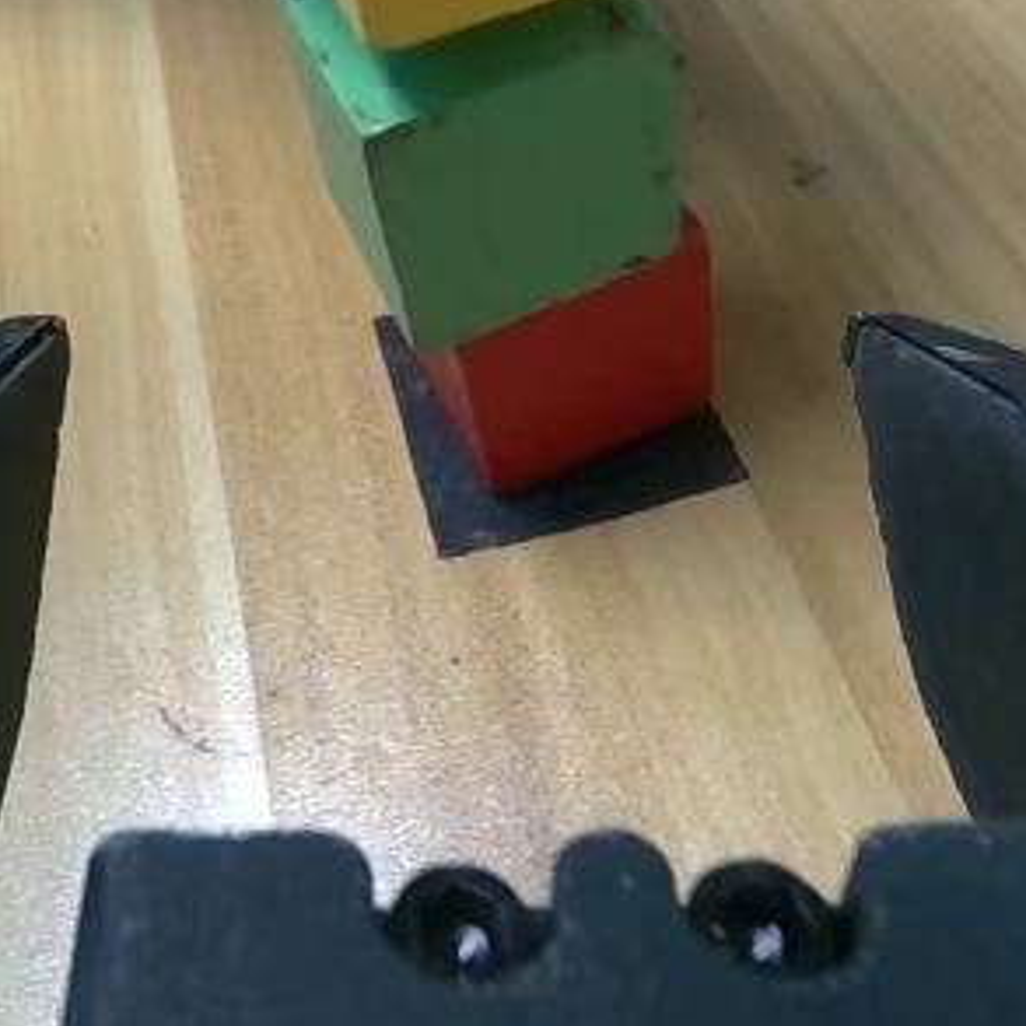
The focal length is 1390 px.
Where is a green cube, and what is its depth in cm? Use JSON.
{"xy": [498, 155], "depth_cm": 16.9}
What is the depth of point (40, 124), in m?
0.312
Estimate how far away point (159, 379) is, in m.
0.251
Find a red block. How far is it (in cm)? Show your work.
Location: (607, 365)
Edge pixels: (462, 433), (713, 301)
Size in pixels = √((713 - 462)² + (433 - 301)²) = 284 px
Real size ≈ 4.2 cm
Distance = focal length × real size / size in pixels = 1390 × 4.2 / 284 = 20.6 cm
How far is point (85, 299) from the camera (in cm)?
27.0
